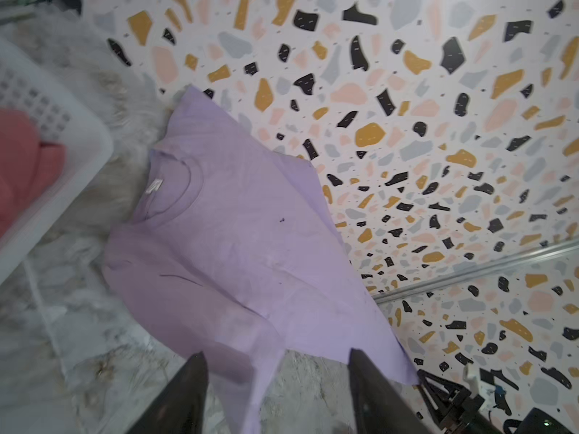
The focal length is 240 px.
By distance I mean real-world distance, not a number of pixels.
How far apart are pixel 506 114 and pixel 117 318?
0.78 m

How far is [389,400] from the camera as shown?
0.217 feet

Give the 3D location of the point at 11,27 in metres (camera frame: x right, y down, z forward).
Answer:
(-0.399, -0.255, 0.343)

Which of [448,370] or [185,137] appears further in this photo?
[448,370]

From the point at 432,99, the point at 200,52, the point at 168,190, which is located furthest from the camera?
the point at 432,99

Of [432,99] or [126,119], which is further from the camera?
[432,99]

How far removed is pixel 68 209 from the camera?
1.001ft

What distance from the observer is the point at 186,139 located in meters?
0.46

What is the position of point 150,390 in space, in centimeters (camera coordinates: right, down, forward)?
(-18.0, 20.9, 29.8)

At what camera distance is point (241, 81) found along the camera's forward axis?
1.686 feet

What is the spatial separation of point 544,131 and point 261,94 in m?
0.61

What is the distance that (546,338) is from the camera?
67.4 centimetres

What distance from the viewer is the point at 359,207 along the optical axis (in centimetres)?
71.6

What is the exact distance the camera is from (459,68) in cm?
48.4

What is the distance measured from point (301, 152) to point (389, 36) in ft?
0.87

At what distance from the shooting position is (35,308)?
244 mm

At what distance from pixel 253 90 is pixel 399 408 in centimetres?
56.0

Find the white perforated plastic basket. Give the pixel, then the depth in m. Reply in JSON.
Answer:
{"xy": [60, 123], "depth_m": 0.265}

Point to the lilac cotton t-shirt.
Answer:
(237, 245)
